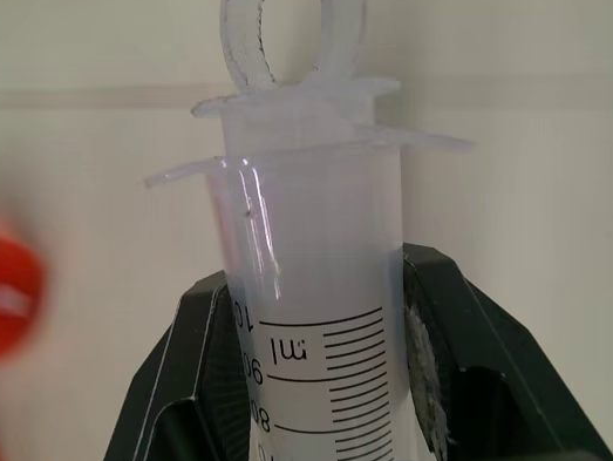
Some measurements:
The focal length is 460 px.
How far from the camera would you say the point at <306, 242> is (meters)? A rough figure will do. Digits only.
0.08
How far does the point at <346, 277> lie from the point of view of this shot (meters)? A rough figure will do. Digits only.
0.08
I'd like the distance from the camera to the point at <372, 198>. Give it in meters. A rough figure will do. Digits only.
0.08
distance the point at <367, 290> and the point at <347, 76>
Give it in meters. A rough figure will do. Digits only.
0.04
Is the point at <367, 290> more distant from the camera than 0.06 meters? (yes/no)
Yes
